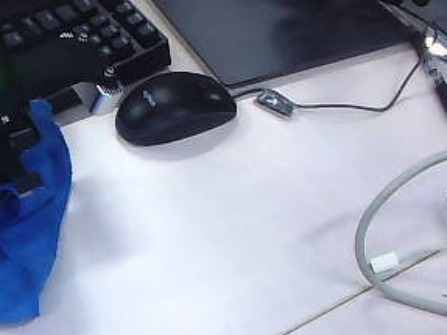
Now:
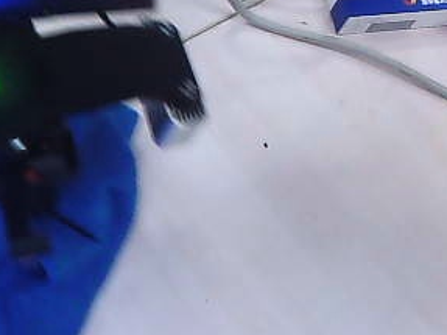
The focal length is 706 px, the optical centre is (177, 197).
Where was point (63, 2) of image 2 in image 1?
moved
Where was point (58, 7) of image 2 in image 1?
moved
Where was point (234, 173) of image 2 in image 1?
out of view
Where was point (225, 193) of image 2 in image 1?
out of view
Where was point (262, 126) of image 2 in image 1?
out of view
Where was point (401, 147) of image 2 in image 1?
out of view
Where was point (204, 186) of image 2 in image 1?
out of view
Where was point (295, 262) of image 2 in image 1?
out of view
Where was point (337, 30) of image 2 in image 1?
out of view
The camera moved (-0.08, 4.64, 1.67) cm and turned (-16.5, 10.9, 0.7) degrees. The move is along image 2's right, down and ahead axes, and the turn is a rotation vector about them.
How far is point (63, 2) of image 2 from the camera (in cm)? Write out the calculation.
Same point in image 1: it moved, so can't triangulate
Depth by eye ≈ 25.5 cm
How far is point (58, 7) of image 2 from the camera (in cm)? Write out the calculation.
Same point in image 1: it moved, so can't triangulate
Depth by eye ≈ 25.7 cm
